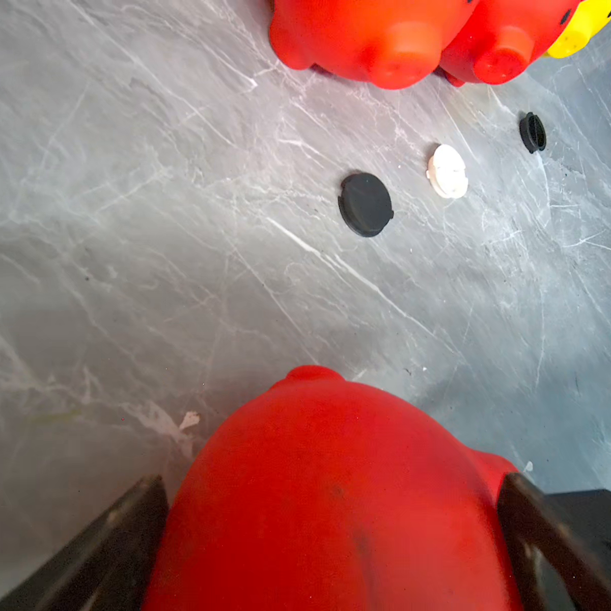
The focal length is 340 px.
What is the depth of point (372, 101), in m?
0.218
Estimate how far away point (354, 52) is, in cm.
15.4
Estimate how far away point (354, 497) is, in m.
0.073
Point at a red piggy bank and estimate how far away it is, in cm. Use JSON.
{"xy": [381, 43], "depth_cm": 14.7}
